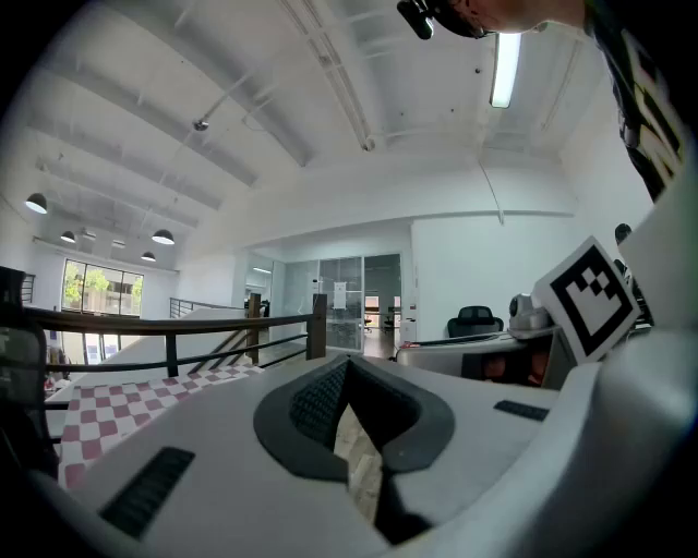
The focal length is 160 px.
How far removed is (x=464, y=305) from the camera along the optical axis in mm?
1456

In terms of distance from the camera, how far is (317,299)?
2.115 meters

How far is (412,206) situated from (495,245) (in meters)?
1.023

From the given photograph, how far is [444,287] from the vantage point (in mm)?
1570

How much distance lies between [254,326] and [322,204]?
73.57 inches

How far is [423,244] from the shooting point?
172.6 cm

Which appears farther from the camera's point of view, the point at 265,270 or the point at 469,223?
the point at 265,270

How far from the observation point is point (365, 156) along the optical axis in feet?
7.094

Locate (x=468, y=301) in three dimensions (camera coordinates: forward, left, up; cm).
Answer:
(144.4, -122.3, -24.7)

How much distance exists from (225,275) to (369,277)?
3669mm

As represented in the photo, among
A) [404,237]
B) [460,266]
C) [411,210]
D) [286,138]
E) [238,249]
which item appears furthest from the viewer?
[404,237]

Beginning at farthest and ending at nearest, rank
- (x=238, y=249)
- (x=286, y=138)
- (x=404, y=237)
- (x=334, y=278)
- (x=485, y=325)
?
(x=334, y=278)
(x=404, y=237)
(x=238, y=249)
(x=286, y=138)
(x=485, y=325)

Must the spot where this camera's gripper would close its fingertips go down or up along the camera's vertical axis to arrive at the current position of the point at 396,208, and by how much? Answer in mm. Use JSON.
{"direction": "up", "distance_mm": 871}

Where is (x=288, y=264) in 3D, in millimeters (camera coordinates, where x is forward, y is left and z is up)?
(4884, 1824, 395)

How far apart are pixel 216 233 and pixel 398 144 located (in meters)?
4.490

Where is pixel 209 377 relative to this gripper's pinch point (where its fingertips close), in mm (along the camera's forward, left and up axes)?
(523, 733, -478)

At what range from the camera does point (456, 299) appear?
4.917ft

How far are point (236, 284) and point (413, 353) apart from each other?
13.231ft

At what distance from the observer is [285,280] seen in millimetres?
4830

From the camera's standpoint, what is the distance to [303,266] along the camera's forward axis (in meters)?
4.664

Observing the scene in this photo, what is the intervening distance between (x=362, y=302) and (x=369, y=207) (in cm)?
242.7

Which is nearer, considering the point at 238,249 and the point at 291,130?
the point at 291,130

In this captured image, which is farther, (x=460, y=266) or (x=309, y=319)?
(x=309, y=319)

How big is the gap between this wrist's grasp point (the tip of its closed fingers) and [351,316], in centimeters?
394.4

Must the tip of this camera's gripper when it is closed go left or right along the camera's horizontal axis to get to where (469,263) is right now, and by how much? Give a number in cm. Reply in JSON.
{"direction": "right", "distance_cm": 126.5}

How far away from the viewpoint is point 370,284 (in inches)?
180.33

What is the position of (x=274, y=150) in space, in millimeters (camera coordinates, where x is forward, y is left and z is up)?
(2390, 1323, 2280)
